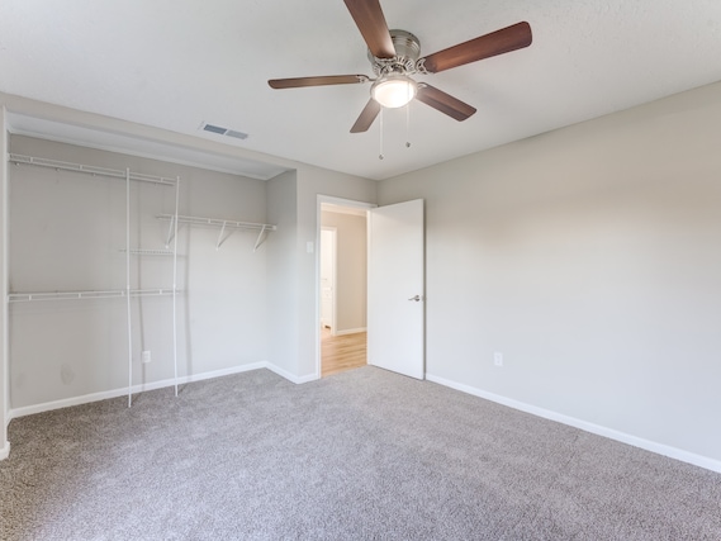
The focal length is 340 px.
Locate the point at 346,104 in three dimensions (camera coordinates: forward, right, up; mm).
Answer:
(2403, -96, 1167)

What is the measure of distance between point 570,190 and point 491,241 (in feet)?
2.60

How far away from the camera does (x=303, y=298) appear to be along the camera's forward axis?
12.5 ft

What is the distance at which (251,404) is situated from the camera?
3.19m

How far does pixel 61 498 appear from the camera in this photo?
1908 mm

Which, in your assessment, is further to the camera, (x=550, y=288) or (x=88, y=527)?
(x=550, y=288)

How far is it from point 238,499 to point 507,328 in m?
2.50

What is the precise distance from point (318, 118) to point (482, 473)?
2721 mm

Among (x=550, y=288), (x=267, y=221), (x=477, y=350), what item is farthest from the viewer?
(x=267, y=221)

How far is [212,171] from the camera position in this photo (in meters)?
3.97

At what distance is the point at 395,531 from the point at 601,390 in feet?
6.37

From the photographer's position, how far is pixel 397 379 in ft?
12.7

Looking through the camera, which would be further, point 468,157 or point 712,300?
point 468,157

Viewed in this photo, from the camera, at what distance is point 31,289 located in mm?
3005

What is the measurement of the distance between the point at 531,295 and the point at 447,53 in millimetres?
2225

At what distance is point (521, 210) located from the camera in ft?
10.0

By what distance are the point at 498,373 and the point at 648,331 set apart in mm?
1238

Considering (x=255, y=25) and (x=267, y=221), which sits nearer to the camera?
(x=255, y=25)

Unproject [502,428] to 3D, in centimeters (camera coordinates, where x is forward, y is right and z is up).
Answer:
(269, 113, -126)

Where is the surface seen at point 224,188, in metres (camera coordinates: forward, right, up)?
(4.06, -1.59, 0.97)

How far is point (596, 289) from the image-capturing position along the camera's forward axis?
2608 mm

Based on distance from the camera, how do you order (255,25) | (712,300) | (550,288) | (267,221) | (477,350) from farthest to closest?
(267,221) → (477,350) → (550,288) → (712,300) → (255,25)

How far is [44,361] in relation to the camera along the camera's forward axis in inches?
120
